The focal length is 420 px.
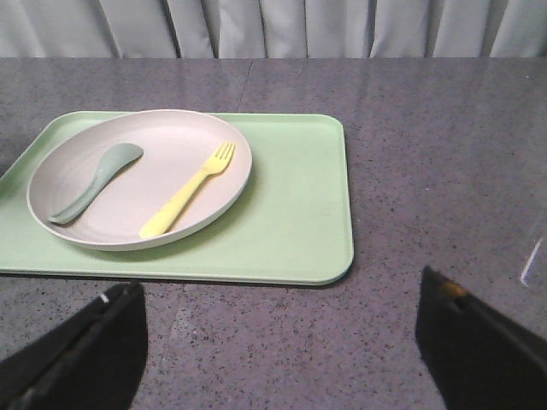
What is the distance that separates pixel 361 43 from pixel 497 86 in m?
0.21

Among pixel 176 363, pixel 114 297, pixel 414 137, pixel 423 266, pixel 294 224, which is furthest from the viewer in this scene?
pixel 414 137

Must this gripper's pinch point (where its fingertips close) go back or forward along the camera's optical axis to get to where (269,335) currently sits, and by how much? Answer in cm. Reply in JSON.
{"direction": "forward", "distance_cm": 20.7}

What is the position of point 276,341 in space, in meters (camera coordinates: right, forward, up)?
(0.004, 0.320, -0.111)

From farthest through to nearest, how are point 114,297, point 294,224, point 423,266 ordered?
point 294,224 > point 423,266 > point 114,297

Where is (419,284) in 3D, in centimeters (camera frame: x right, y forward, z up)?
(12.4, 35.4, -7.4)

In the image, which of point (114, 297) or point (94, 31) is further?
point (94, 31)

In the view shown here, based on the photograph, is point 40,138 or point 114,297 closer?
point 114,297

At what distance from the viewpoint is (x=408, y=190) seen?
1.453 ft

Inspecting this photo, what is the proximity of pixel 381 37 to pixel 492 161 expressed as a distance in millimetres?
300

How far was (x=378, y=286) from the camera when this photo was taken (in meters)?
0.35

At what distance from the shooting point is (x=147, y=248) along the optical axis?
15.42 inches

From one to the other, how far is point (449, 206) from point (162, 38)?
534 millimetres

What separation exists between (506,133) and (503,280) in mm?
235

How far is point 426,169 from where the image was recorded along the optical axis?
1.538 ft

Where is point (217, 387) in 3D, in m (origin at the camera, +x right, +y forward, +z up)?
(-0.037, 0.296, -0.135)

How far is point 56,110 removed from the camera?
0.60 m

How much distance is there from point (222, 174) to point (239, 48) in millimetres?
329

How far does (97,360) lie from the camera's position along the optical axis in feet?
0.29

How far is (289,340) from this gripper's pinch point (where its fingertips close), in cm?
21.9

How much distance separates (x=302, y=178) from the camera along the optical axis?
1.512 ft

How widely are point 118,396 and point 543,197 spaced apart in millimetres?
452

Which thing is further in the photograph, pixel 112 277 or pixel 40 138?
pixel 40 138

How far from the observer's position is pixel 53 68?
2.345 feet

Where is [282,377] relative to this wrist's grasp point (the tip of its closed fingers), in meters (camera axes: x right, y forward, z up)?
(0.005, 0.183, -0.097)

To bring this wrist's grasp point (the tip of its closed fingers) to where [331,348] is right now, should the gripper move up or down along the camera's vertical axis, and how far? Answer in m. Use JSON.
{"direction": "down", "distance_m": 0.082}

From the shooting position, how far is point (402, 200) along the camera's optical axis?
43.2 centimetres
